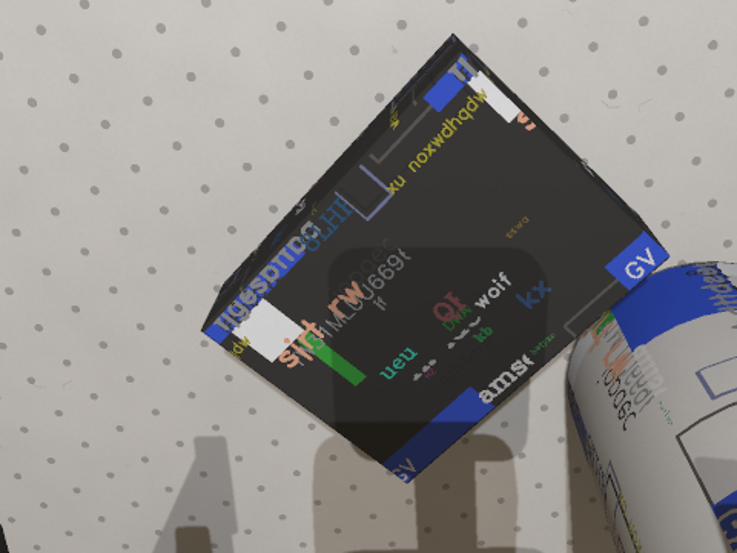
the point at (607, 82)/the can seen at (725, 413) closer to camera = can seen at (725, 413)
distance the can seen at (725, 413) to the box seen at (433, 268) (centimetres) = 6.5
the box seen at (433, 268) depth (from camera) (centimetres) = 17.3
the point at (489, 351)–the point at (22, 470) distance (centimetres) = 14.4
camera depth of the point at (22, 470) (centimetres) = 23.5
